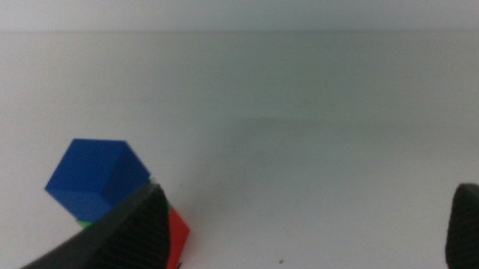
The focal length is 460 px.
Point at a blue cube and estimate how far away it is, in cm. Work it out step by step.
Pixel: (99, 175)
Opposite edges: (57, 202), (129, 146)
Apparent span = √((129 - 57)² + (202 - 146)²) = 91 px
Actual span ≈ 7.1 cm
Depth = focal length · actual span / apparent span = 460 · 7.1 / 91 = 35.9 cm
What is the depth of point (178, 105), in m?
0.608
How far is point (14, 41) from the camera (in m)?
0.734
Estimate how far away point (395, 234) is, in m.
0.438
